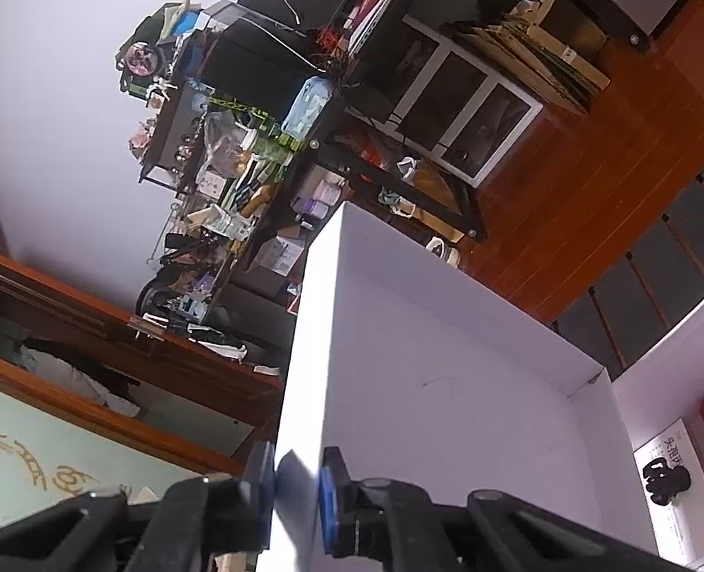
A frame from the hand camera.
The surface at x=700, y=178 has a depth from the camera of 0.42 meters.
The surface at x=392, y=104 has a depth from the camera of 1.84 meters.
The surface at x=523, y=243 has a depth from the camera of 1.58 meters.
The surface at x=677, y=33 has a depth from the camera of 1.18 meters.
The surface at x=210, y=465 has a depth from the camera of 1.94 meters.
